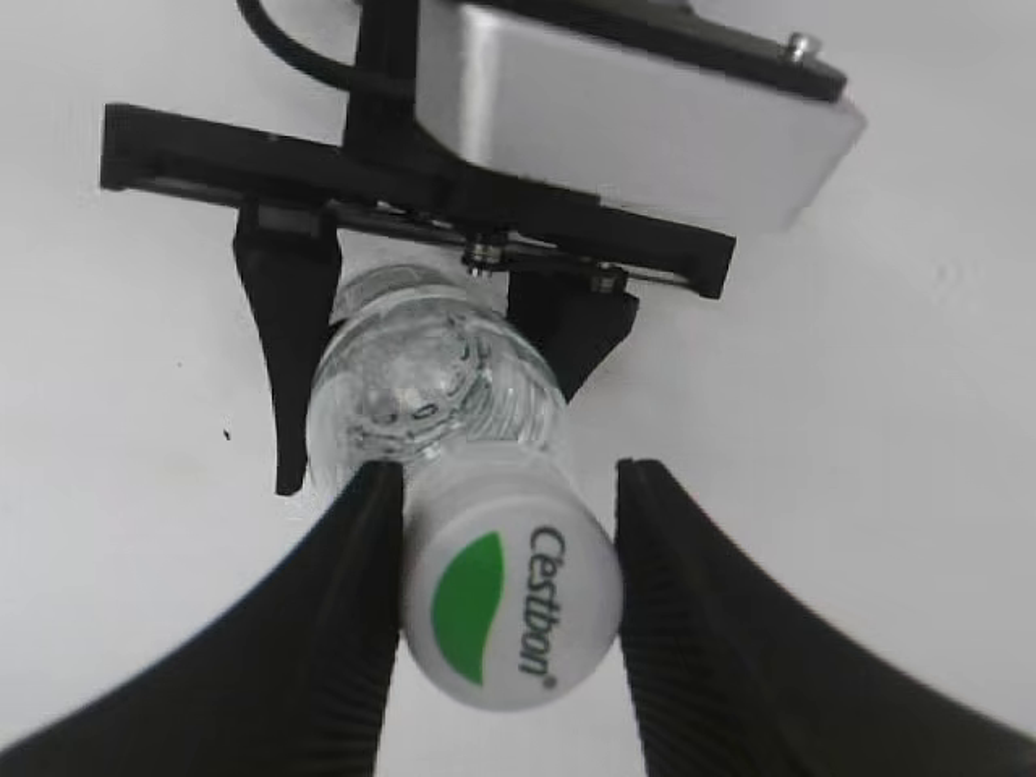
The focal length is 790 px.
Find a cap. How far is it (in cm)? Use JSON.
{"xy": [512, 578], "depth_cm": 10.2}
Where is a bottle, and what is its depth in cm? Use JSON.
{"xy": [429, 384], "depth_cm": 16.2}
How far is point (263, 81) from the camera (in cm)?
24.7
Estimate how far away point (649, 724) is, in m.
0.10
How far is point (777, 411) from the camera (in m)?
0.30
